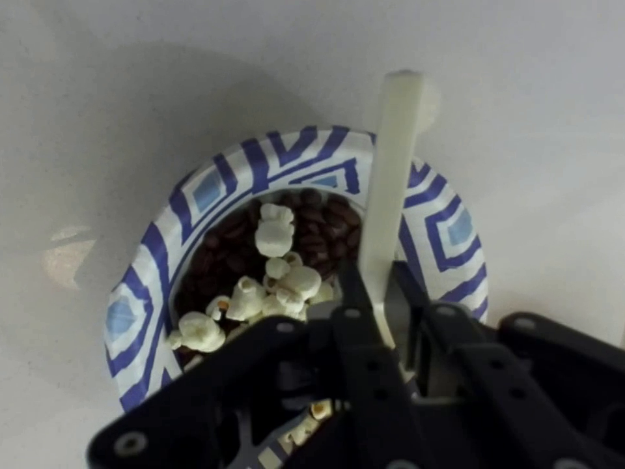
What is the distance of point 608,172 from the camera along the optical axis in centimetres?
25.7

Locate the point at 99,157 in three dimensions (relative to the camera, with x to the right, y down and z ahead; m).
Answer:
(-0.079, -0.029, 0.174)

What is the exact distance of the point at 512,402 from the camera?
0.089 m

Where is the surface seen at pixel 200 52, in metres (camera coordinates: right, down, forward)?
(-0.042, -0.069, 0.179)

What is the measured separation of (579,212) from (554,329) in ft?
0.523

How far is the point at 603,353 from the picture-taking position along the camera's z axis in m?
0.112

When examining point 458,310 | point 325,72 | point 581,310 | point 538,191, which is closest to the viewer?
point 458,310

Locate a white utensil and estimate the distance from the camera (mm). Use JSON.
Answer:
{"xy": [392, 170], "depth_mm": 146}

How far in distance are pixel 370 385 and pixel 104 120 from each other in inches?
5.44

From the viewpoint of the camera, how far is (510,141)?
23.3 cm

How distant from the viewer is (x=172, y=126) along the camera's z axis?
18.1cm

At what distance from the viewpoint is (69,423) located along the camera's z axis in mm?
190

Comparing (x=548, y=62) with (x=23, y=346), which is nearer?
(x=23, y=346)

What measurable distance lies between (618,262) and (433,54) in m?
0.162

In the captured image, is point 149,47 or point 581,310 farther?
point 581,310

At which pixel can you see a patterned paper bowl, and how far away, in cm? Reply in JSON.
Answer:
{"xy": [271, 163], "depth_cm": 16.0}

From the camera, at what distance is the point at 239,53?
0.184m

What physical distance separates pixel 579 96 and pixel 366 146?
0.136 metres

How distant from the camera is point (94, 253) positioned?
0.591 feet
